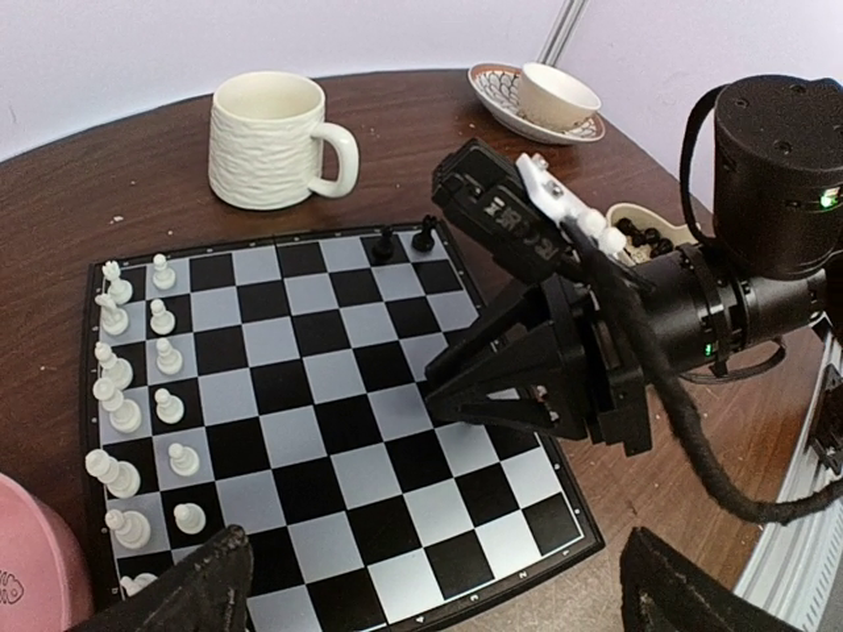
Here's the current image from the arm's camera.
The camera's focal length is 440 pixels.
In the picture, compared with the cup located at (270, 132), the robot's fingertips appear lower.
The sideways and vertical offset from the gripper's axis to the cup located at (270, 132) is 12 cm left and 10 cm up.
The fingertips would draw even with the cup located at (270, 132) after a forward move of 25 cm.
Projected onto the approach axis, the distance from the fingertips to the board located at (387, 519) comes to 10 cm.
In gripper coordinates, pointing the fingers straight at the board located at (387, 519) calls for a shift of 3 cm left and 10 cm down.
